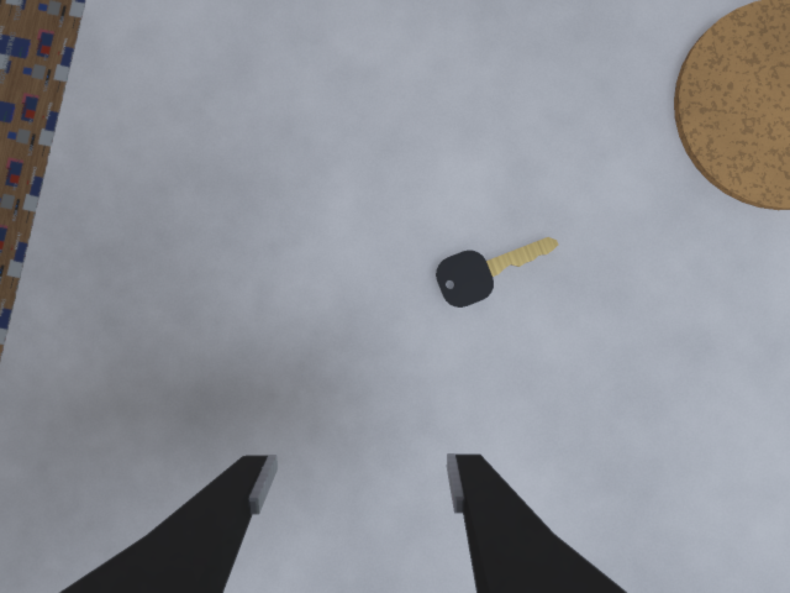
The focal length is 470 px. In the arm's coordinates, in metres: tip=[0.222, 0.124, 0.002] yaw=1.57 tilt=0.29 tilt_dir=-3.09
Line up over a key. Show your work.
Key: at (482, 271)
Going straight down, the gripper lands at: (380, 400)
Offset right in the picture ~ 0.046 m
Offset up in the picture ~ 0.058 m
Picture right, in the arm's axes = (cos(yaw), sin(yaw)) = (cos(1.57), sin(1.57)) = (0.001, 1.000)
Picture up, in the arm's axes = (-sin(yaw), cos(yaw)) = (-1.000, 0.001)
Move = offset right * picture right + offset up * picture up = 0.046 * (0.001, 1.000) + 0.058 * (-1.000, 0.001) = (-0.058, 0.046) m
Goal = tip + move = (0.222, 0.124) + (-0.058, 0.046) = (0.164, 0.170) m
Length of the move = sqrt((-0.058)**2 + 0.046**2) = 0.074 m
Lined up to begin with (within 0.02 m)? 0.074 >= 0.02, so no
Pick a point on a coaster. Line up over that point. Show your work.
Coaster: at (741, 104)
Going straight down, the gripper lands at: (380, 400)
Offset right in the picture ~ 0.161 m
Offset up in the picture ~ 0.131 m
Picture right, in the arm's axes = (cos(yaw), sin(yaw)) = (cos(1.57), sin(1.57)) = (0.001, 1.000)
Picture up, in the arm's axes = (-sin(yaw), cos(yaw)) = (-1.000, 0.001)
Move = offset right * picture right + offset up * picture up = 0.161 * (0.001, 1.000) + 0.131 * (-1.000, 0.001) = (-0.131, 0.161) m
Goal = tip + move = (0.222, 0.124) + (-0.131, 0.161) = (0.091, 0.285) m
Length of the move = sqrt((-0.131)**2 + 0.161**2) = 0.208 m
Lined up to begin with (within 0.02 m)? 0.208 >= 0.02, so no
